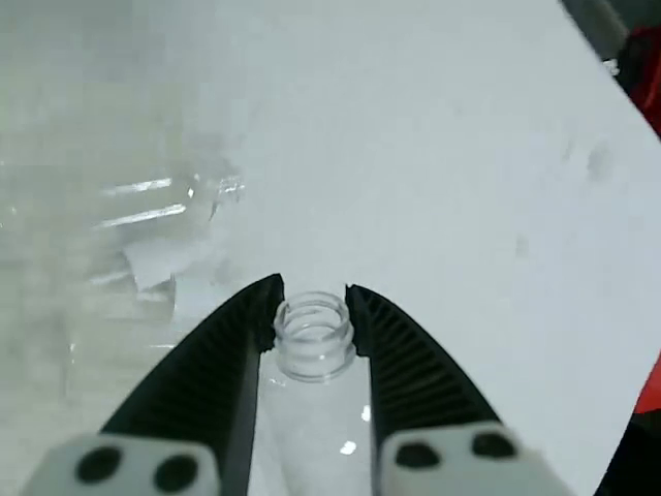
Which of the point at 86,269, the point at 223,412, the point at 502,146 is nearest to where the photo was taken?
the point at 223,412

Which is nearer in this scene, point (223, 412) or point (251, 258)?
point (223, 412)

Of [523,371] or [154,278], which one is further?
[523,371]

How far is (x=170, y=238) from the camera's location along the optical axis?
24.8 centimetres

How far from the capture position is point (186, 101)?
0.244m

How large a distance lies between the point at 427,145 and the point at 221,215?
138 millimetres

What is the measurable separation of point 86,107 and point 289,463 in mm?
229

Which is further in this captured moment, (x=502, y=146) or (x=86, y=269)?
(x=502, y=146)

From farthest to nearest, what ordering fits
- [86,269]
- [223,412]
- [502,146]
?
1. [502,146]
2. [86,269]
3. [223,412]

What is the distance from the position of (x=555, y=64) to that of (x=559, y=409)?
0.859 ft

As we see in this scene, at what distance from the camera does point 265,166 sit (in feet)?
0.863

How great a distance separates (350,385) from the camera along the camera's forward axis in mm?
296

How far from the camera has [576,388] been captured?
37.5cm

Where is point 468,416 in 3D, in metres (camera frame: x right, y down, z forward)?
(0.025, 0.032, 0.090)

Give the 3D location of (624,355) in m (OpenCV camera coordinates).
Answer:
(0.240, 0.090, 0.393)

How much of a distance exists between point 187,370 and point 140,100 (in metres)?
0.183

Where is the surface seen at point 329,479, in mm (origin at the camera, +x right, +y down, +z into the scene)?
(-5, 147, 298)

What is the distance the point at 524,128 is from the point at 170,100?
0.233 metres

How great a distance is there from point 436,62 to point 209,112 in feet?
0.480

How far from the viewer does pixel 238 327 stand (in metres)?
0.117

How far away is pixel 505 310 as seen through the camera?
0.339 m

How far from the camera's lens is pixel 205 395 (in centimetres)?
9.3

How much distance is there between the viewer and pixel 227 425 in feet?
0.284
